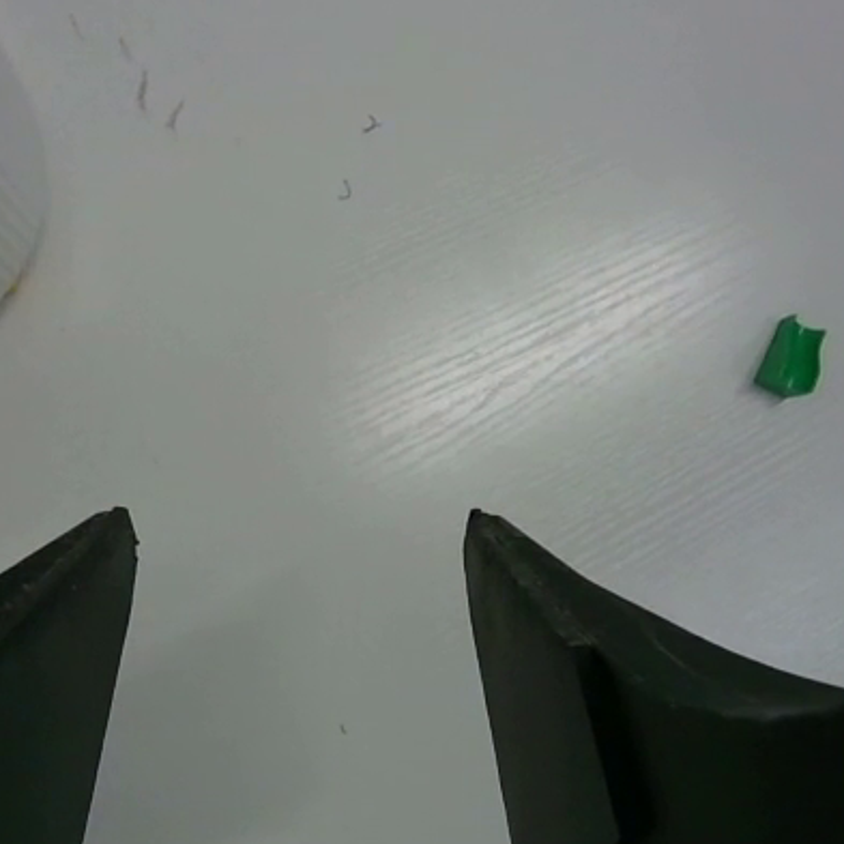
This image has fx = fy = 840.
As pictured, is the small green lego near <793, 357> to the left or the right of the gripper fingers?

Right

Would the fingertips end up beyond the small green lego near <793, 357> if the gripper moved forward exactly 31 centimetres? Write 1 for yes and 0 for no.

1

